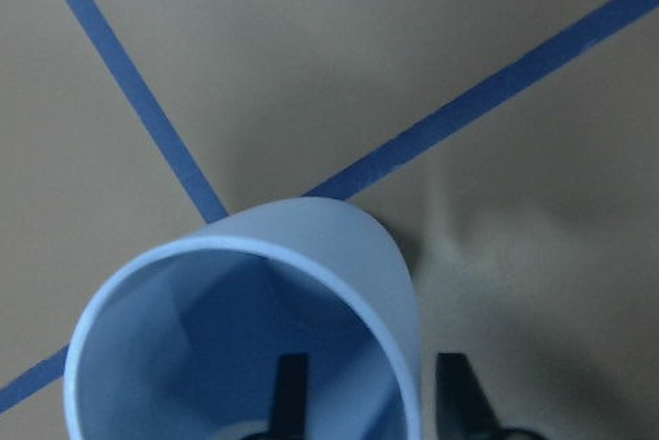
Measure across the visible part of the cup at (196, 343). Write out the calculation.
Physical size ≈ 8.4 cm
Edge pixels: (71, 343), (418, 343)
Apparent size = 418 - 71 = 347 px
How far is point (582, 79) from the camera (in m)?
0.211
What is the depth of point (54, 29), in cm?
24.4
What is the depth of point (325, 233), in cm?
17.1
